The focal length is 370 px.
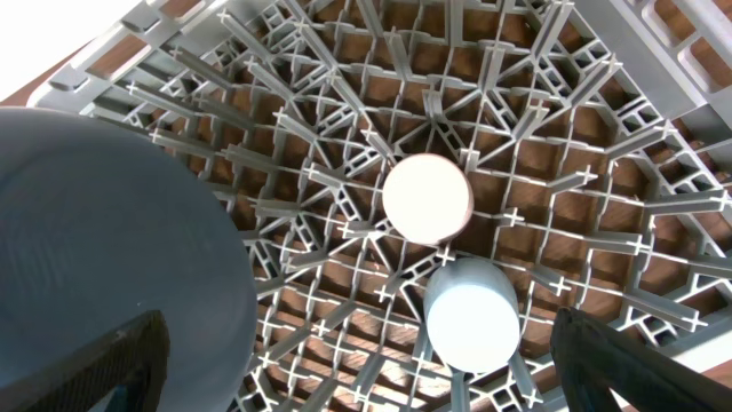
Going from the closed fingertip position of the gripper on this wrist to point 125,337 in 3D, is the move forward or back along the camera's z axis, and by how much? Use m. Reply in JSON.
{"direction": "back", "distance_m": 0.019}

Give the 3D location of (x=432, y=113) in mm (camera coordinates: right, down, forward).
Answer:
(62, -79, 327)

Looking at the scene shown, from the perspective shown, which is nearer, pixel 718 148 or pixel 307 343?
pixel 718 148

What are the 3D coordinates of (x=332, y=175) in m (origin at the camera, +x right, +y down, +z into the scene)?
(-0.026, -0.025, 0.326)

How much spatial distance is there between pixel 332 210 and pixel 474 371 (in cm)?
18.5

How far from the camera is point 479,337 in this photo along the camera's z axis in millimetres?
236

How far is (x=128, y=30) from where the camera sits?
334 mm

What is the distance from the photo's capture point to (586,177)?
24.7 cm

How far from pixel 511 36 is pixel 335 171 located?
0.203 metres

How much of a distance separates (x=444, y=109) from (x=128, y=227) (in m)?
0.273

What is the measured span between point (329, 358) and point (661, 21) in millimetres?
387

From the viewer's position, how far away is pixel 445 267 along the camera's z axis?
305 mm

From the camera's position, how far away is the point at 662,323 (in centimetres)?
29.1

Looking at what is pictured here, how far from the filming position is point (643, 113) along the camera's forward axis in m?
0.304

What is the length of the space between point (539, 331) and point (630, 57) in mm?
236

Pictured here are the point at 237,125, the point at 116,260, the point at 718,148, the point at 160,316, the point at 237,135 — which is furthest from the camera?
the point at 237,135

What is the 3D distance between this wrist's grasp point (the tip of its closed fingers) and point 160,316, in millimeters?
49

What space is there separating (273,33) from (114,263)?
1.001ft

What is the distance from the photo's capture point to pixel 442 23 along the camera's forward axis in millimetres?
351

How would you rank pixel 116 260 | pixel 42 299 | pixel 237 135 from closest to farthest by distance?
pixel 42 299 → pixel 116 260 → pixel 237 135

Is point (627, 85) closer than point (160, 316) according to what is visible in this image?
No

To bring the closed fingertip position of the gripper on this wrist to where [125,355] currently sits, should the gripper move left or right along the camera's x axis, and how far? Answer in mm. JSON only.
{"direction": "left", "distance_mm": 48}

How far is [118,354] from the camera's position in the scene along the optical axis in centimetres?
7.3

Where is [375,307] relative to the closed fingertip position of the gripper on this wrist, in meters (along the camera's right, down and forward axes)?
(0.013, 0.065, 0.262)

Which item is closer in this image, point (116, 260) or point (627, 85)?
point (116, 260)

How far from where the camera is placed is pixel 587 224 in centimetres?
31.7

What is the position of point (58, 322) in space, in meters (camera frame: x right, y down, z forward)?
(-0.114, 0.044, 0.138)
